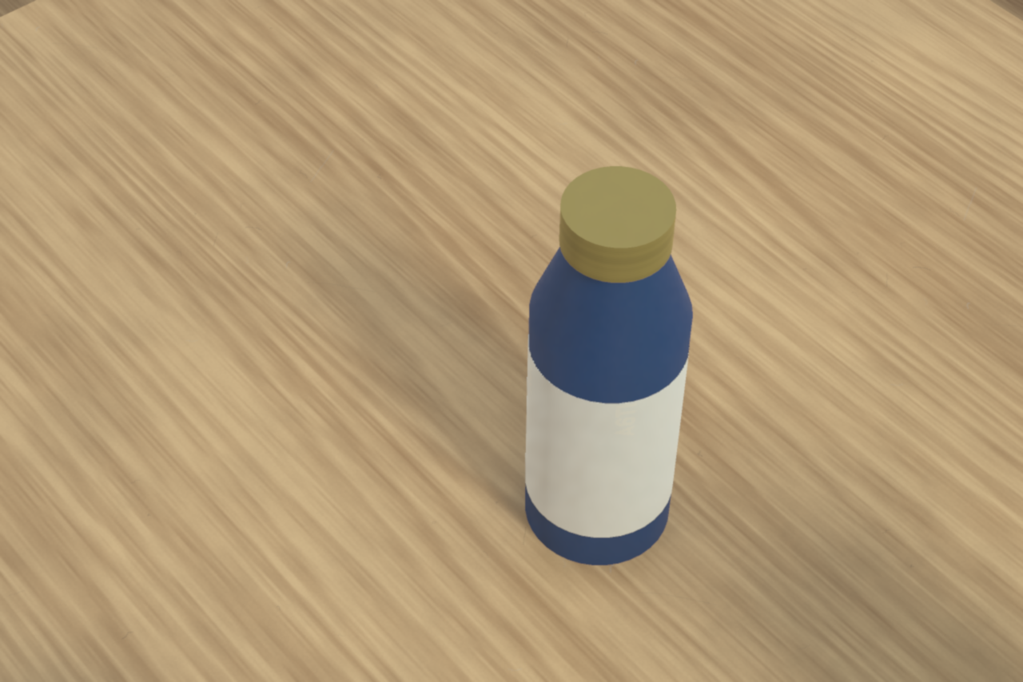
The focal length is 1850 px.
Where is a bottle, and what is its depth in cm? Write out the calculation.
Pixel: (607, 370)
Opposite edges: (528, 362), (687, 368)
Apparent size = √((687 − 528)² + (368 − 362)²) = 159 px
Physical size ≈ 4.4 cm
Depth = focal length × physical size ÷ apparent size = 1850 × 4.4 ÷ 159 = 51.2 cm
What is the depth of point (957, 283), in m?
0.64
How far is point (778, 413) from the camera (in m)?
0.60
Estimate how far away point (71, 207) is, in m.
0.66
